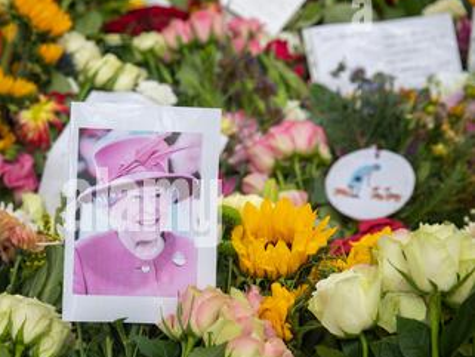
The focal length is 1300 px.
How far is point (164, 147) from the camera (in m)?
1.142
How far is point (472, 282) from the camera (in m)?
1.047
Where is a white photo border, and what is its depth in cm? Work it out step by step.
Location: (207, 203)
Edges: (116, 319), (163, 108)
Size in the image = √((163 - 116)² + (319 - 108)²) = 216 px
Physical size ≈ 18.9 cm
Depth = focal length · physical size / size in the image = 1300 · 18.9 / 216 = 113.7 cm
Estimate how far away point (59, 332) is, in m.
1.093
